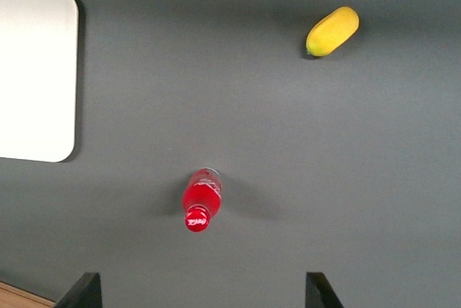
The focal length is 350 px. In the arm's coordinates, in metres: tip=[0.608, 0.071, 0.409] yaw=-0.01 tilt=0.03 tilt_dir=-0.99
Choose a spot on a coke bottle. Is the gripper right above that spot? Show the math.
Coke bottle: at (202, 195)
Spot straight below the gripper: (212, 153)
Gap right in the picture ≈ -0.012 m
Gap up in the picture ≈ -0.034 m
Picture right, in the arm's axes = (cos(yaw), sin(yaw)) = (cos(-0.01), sin(-0.01)) = (1.000, -0.010)
Picture up, in the arm's axes = (-sin(yaw), cos(yaw)) = (0.010, 1.000)
Move = gap right * picture right + gap up * picture up = -0.012 * (1.000, -0.010) + (-0.034) * (0.010, 1.000) = (-0.012, -0.034) m
New position = tip + move = (0.608, 0.071) + (-0.012, -0.034) = (0.596, 0.037) m
Length of the move = sqrt((-0.012)^2 + (-0.034)^2) = 0.036 m
Lined up (within 0.02 m)? 0.036 >= 0.02, so no
